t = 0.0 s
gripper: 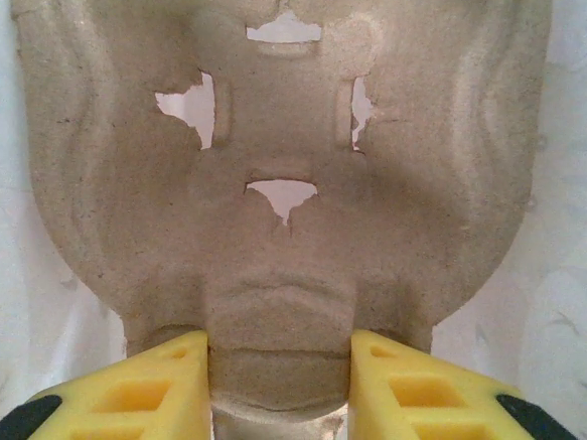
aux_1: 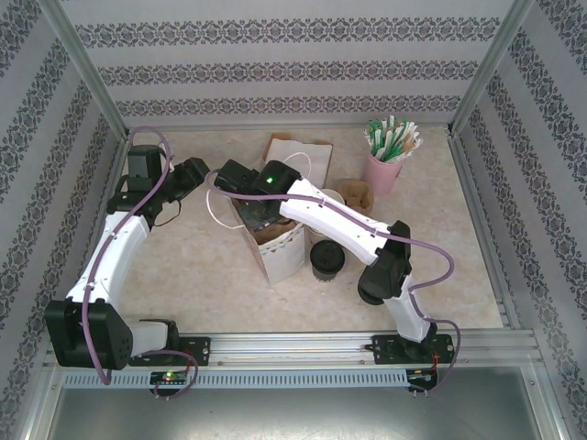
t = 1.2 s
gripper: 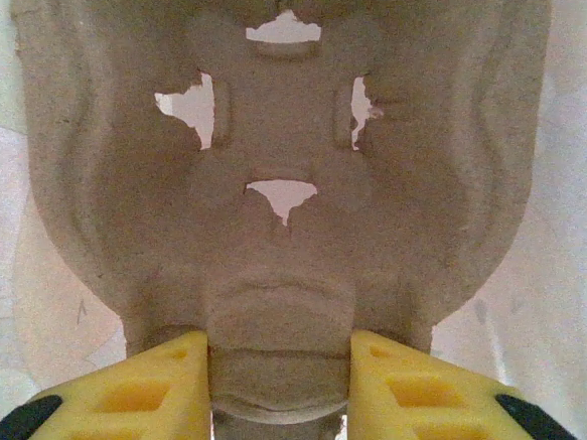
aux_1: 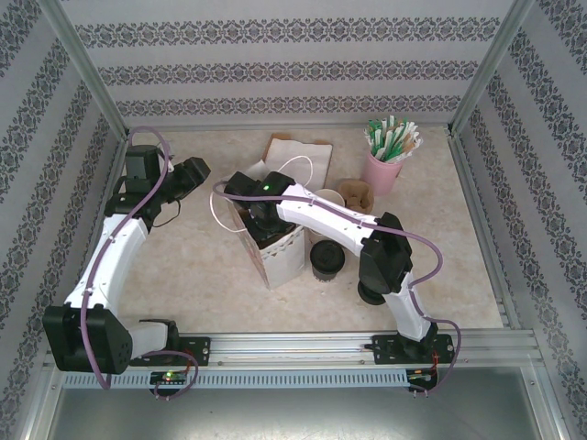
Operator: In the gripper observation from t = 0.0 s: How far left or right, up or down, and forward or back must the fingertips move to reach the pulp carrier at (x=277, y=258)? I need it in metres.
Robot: left 0.001, up 0.023 and forward 0.004
